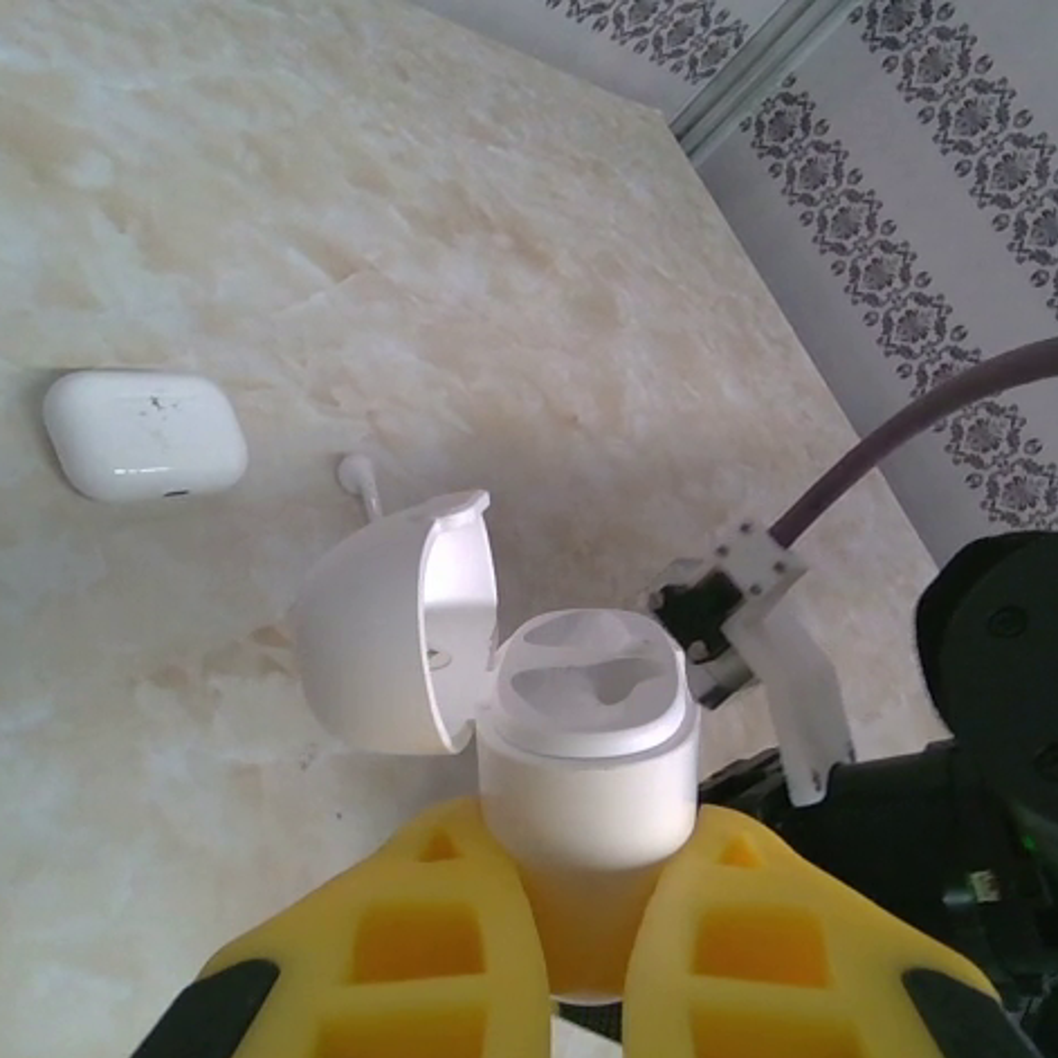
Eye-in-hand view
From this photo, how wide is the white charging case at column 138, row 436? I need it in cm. 6 cm.
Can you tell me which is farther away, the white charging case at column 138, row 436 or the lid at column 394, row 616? The white charging case.
